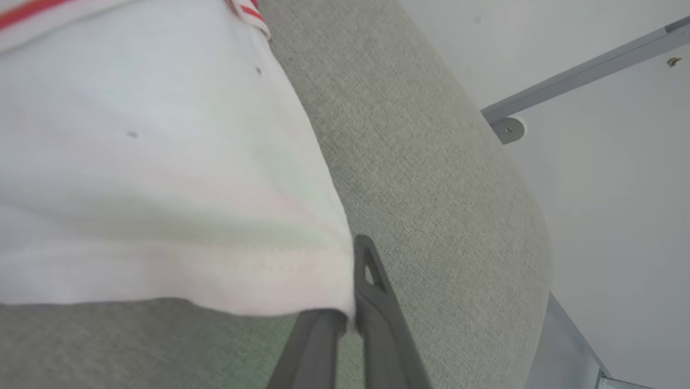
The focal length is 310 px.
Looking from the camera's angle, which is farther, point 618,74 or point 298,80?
point 618,74

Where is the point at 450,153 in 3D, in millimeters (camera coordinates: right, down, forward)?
(65, -25, 194)

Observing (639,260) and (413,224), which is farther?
(639,260)

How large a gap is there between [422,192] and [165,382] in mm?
143

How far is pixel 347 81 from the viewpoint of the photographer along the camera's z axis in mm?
164

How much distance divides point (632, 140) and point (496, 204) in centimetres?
34.3

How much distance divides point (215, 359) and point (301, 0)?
16.6 cm

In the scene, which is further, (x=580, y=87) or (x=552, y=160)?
(x=552, y=160)

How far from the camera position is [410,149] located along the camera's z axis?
0.177 m

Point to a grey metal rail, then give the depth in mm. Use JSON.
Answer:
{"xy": [604, 58], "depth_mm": 323}

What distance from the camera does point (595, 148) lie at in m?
0.436

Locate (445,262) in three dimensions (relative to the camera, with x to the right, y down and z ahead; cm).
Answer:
(5.7, 3.8, 17.4)

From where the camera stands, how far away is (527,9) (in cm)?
33.3

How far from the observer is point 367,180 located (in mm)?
157

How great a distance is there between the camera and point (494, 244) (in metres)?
0.200

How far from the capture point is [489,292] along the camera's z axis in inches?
7.43

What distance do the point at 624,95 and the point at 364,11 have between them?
1.246 ft

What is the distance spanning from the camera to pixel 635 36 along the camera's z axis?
0.297 m
